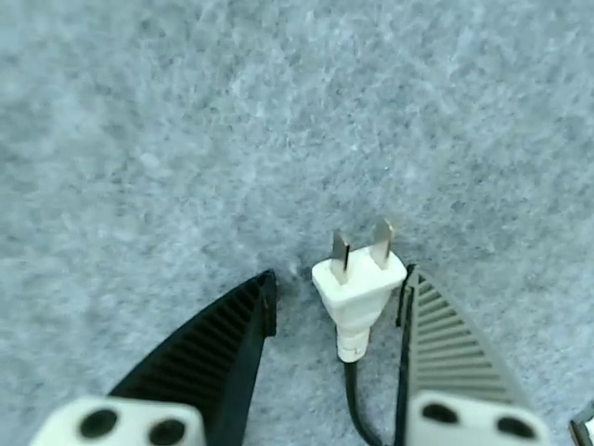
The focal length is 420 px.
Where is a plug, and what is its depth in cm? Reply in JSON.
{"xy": [357, 283], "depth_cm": 11.2}
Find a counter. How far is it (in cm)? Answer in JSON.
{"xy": [186, 139], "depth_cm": 9.1}
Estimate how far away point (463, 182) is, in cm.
11.4
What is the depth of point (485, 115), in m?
0.104
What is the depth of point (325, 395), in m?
0.152
